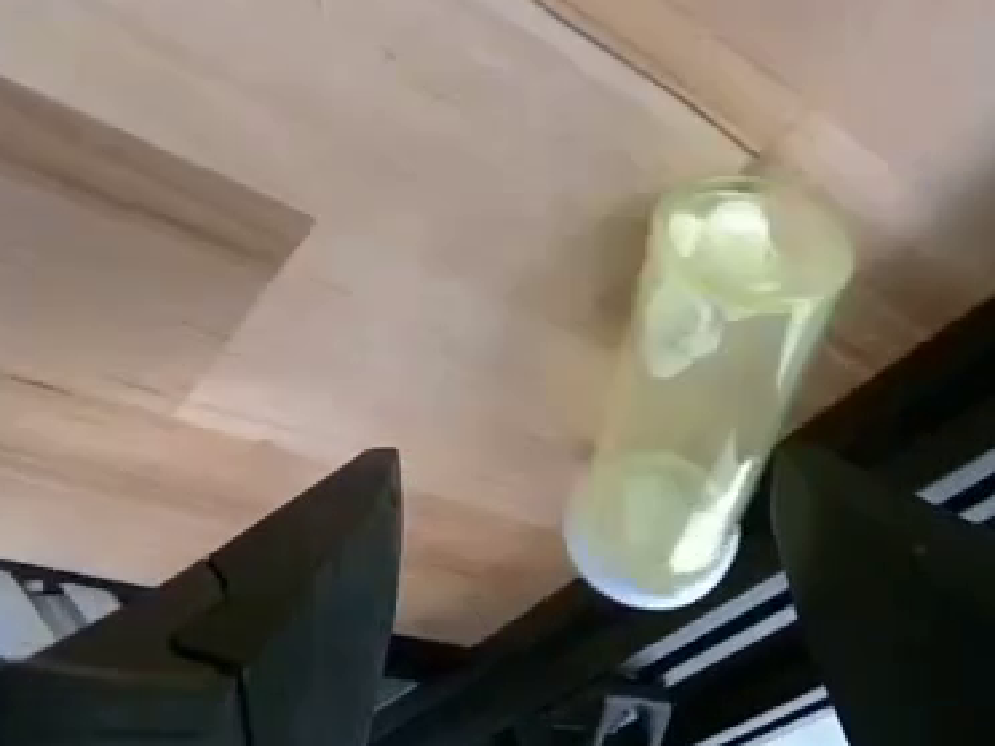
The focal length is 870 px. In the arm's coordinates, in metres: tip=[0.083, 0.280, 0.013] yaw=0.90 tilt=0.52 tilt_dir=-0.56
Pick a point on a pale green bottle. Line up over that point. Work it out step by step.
Pale green bottle: pixel (699, 386)
Where the gripper would land: (586, 354)
Offset right in the picture ≈ 0.013 m
Offset up in the picture ≈ 0.004 m
Picture right, in the arm's axes = (cos(yaw), sin(yaw)) = (cos(0.90), sin(0.90)) = (0.622, 0.783)
Picture up, in the arm's axes = (-sin(yaw), cos(yaw)) = (-0.783, 0.622)
Move = offset right × picture right + offset up × picture up = 0.013 × (0.622, 0.783) + 0.004 × (-0.783, 0.622) = (0.005, 0.013) m
New position = tip + move = (0.083, 0.280) + (0.005, 0.013) = (0.088, 0.293) m
Length of the move = √(0.005² + 0.013²) = 0.014 m
Lined up already (within 0.02 m)? 0.014 < 0.02, so yes
